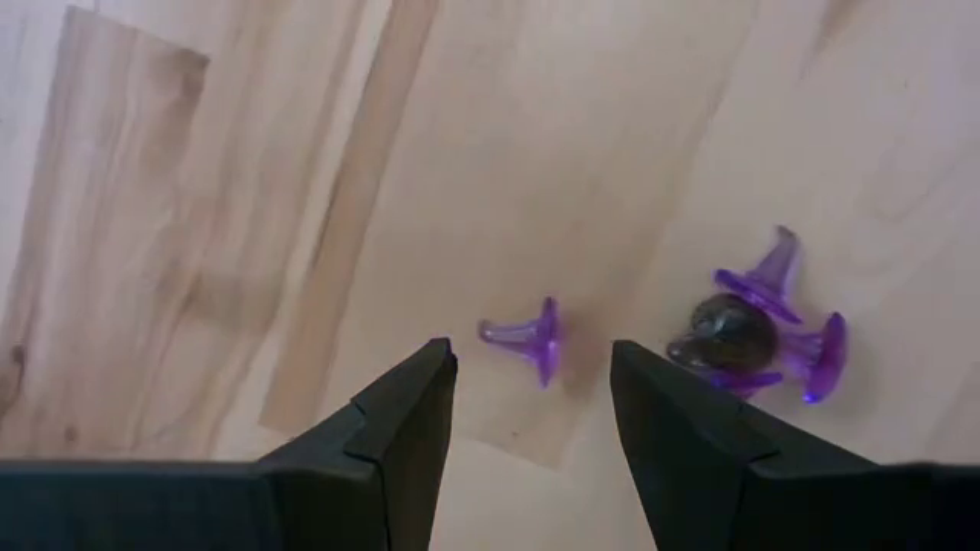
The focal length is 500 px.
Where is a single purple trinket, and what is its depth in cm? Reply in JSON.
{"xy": [521, 331], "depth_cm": 13.6}
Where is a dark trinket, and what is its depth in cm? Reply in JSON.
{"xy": [732, 325], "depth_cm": 12.2}
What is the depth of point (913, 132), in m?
0.122
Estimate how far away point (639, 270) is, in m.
0.131
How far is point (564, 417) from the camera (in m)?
0.138
